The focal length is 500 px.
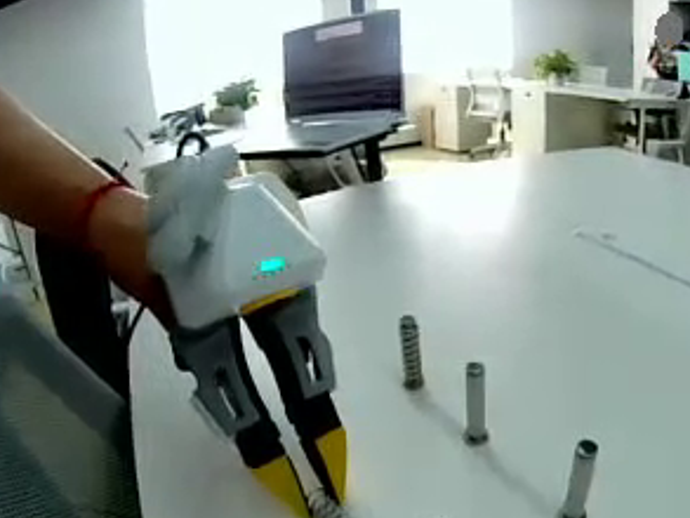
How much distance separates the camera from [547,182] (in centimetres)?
86.6

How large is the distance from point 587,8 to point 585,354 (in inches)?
237.82

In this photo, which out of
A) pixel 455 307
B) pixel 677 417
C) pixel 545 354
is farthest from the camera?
pixel 455 307

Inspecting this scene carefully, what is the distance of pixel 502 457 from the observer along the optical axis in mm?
286

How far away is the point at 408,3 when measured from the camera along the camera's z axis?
4.423 metres

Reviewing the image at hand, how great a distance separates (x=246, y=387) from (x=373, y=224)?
0.507 meters

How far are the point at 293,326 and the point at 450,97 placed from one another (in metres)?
4.613

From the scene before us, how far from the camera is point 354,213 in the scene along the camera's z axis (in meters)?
0.802

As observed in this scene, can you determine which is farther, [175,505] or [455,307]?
[455,307]

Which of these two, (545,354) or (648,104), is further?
(648,104)

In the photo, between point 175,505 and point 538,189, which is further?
point 538,189

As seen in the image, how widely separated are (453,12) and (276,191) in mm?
5100

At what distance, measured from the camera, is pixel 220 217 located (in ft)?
0.663

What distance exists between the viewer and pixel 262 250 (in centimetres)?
20.6

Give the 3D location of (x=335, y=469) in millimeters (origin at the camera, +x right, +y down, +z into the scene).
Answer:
(-8, 119, 266)

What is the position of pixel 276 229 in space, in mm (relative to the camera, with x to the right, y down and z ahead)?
(-29, -13, 211)

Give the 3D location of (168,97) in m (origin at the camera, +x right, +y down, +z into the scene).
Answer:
(-1.545, -1.429, 3.993)

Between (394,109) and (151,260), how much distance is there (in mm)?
874

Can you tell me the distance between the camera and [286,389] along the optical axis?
0.275m

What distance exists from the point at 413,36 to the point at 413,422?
4.839m

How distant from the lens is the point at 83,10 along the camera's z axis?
135.55 inches

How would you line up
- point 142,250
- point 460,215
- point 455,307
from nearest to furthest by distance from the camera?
point 142,250
point 455,307
point 460,215

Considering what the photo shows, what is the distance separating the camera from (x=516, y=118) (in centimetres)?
390.6
